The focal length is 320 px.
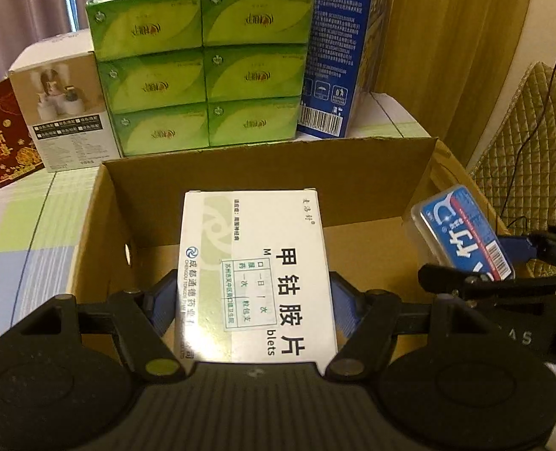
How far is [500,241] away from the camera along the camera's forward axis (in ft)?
0.593

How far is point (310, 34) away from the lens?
358mm

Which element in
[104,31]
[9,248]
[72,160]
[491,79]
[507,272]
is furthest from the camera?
[491,79]

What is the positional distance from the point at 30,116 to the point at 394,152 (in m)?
0.437

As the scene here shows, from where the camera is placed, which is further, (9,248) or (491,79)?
(491,79)

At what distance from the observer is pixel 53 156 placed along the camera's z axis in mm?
356

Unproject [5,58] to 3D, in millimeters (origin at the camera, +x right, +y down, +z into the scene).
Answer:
(-1098, -654, 775)

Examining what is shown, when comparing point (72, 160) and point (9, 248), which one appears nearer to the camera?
point (9, 248)

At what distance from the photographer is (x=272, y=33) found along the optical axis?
1.042 ft

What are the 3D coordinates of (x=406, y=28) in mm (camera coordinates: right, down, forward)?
(258, -376, 491)

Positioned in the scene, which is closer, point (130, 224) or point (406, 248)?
point (130, 224)

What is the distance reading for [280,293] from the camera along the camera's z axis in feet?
0.428

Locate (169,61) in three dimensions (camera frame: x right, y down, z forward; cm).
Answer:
(-12.3, -18.7, 31.1)

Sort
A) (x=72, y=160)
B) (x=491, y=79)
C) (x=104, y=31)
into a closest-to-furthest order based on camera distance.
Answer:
(x=104, y=31), (x=72, y=160), (x=491, y=79)

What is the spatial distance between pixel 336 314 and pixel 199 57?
12.60 inches

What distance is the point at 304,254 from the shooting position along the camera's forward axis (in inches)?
5.50

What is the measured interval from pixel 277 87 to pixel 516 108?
68.3 centimetres

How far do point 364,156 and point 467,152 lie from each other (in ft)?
2.661

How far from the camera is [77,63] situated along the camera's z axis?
0.271 metres

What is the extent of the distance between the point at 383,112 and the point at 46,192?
23.02 inches

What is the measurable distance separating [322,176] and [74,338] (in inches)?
10.12

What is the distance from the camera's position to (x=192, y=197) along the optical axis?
0.148 meters

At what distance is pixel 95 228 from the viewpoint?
0.196m
